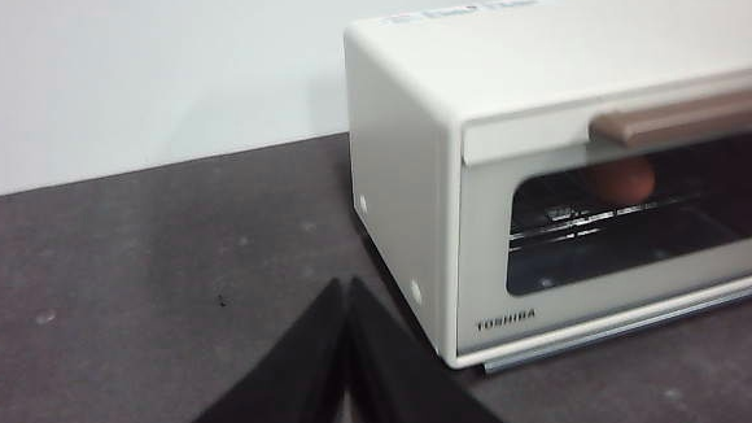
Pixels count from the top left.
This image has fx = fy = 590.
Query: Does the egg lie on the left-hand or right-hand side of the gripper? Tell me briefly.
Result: Easy: right.
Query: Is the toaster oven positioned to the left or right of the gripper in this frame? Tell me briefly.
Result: Hmm, right.
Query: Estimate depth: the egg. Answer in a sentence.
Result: Its depth is about 37.1 centimetres.
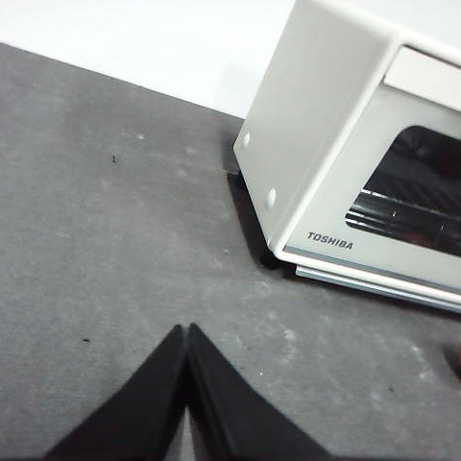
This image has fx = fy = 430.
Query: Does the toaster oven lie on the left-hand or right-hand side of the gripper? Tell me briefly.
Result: Easy: right.
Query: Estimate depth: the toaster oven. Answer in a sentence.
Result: Its depth is about 30.7 centimetres.
